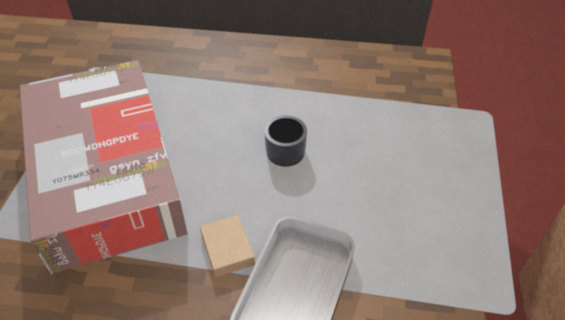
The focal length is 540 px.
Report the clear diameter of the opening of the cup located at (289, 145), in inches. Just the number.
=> 1.6
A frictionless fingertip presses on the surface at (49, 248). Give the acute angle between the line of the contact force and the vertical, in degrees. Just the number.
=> 90
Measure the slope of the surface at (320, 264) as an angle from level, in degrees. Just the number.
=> 0
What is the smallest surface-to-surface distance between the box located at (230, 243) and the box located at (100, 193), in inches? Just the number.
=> 0.6
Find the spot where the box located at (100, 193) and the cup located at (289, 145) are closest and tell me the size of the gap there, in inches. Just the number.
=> 4.5
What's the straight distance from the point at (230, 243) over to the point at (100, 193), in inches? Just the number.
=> 5.4
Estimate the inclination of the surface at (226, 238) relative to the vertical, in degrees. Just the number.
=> 90
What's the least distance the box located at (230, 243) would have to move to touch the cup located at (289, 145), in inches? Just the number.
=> 3.6
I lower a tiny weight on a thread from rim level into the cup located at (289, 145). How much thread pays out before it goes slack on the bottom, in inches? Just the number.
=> 1.4
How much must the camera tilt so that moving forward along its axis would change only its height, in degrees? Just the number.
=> 41
